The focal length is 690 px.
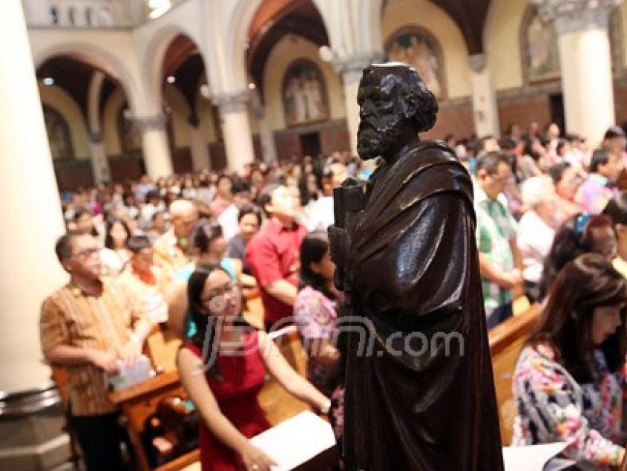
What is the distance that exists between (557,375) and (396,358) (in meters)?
1.14

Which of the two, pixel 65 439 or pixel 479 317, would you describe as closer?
pixel 479 317

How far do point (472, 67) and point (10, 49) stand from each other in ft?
52.1

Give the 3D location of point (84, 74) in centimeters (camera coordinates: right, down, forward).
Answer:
(-879, -618, 2670)

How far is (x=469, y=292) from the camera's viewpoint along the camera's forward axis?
1345 millimetres

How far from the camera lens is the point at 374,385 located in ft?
4.52

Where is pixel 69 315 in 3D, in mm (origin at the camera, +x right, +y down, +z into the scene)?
(-1226, 401, 3489)

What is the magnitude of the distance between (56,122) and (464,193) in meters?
30.0

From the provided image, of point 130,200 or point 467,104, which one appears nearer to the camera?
point 130,200

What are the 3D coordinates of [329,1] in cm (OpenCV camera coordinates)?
(32, -456, 1340)

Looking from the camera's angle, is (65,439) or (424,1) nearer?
(65,439)

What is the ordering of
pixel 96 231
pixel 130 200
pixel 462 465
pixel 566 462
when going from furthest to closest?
pixel 130 200
pixel 96 231
pixel 566 462
pixel 462 465

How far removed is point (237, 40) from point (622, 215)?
14.4 metres

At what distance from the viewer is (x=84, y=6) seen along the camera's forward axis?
20.0 metres

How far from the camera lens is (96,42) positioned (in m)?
19.7

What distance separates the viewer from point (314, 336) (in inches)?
126

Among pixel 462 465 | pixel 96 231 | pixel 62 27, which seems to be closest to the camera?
pixel 462 465

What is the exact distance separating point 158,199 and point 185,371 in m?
7.21

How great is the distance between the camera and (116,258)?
5.61 metres

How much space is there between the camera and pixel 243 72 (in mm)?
17049

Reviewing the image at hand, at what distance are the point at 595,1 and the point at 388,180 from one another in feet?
30.5

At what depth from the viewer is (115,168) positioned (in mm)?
30780

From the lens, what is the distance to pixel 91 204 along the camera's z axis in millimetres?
15089
